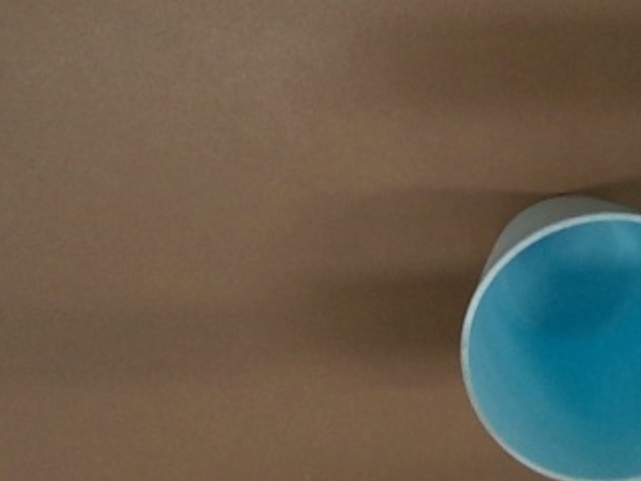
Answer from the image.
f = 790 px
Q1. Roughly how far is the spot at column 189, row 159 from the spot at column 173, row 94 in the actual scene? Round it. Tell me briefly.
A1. Around 2 cm.

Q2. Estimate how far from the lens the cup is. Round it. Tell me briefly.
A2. Its depth is about 27 cm.

